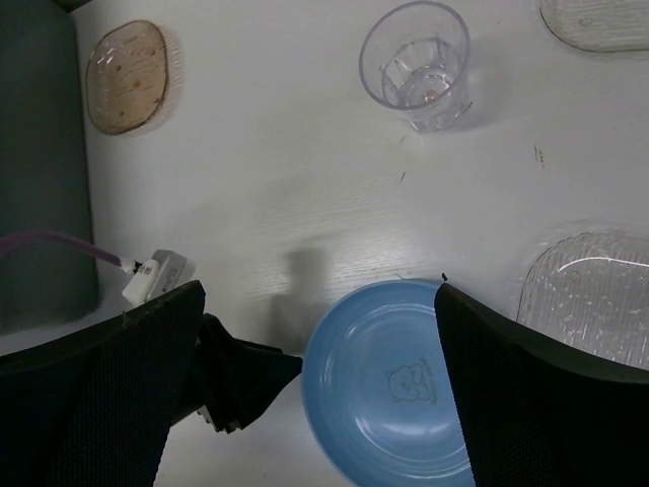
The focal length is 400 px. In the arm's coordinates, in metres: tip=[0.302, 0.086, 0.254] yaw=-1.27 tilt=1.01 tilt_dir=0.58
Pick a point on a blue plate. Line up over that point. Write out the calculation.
Blue plate: pixel (379, 405)
Going straight down, the gripper lands at: (427, 280)
Gap right in the picture: about -0.048 m
Gap up in the picture: about -0.119 m
Picture right, in the arm's axes = (cos(yaw), sin(yaw)) = (cos(-1.27), sin(-1.27)) = (0.296, -0.955)
Picture up, in the arm's axes = (-sin(yaw), cos(yaw)) = (0.955, 0.296)
Move = gap right * picture right + gap up * picture up = -0.048 * (0.296, -0.955) + (-0.119) * (0.955, 0.296) = (-0.128, 0.011) m
Target = tip + move = (0.302, 0.086) + (-0.128, 0.011) = (0.174, 0.097) m
Distance to move = sqrt((-0.128)^2 + 0.011^2) = 0.128 m
Lined up to begin with (within 0.02 m)? 0.128 >= 0.02, so no
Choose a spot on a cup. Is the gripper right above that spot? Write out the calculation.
Cup: pixel (413, 60)
Going straight down, the gripper lands at: (427, 280)
Gap right in the picture: about -0.011 m
Gap up in the picture: about 0.207 m
Picture right, in the arm's axes = (cos(yaw), sin(yaw)) = (cos(-1.27), sin(-1.27)) = (0.296, -0.955)
Picture up, in the arm's axes = (-sin(yaw), cos(yaw)) = (0.955, 0.296)
Move = gap right * picture right + gap up * picture up = -0.011 * (0.296, -0.955) + 0.207 * (0.955, 0.296) = (0.194, 0.072) m
Target = tip + move = (0.302, 0.086) + (0.194, 0.072) = (0.496, 0.158) m
Distance to move = sqrt(0.194^2 + 0.072^2) = 0.207 m
Lined up (within 0.02 m)? 0.207 >= 0.02, so no
